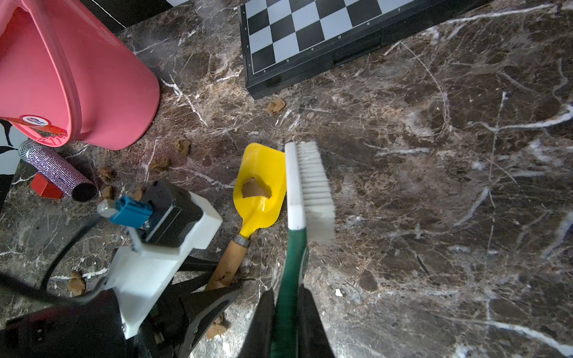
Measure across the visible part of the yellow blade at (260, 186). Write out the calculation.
True size ≈ 10.1 cm
Edge pixels: (246, 237), (271, 148)
Size in the image = sqrt((271 - 246)^2 + (237 - 148)^2) = 92 px
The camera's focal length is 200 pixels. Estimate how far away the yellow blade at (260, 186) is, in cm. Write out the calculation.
Distance = focal length * true size / size in the image = 200 * 10.1 / 92 = 22.0 cm
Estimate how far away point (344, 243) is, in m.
0.207
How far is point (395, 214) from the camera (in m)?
0.197
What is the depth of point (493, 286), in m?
0.162
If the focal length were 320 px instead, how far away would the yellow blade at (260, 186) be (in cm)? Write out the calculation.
Distance = focal length * true size / size in the image = 320 * 10.1 / 92 = 35.1 cm
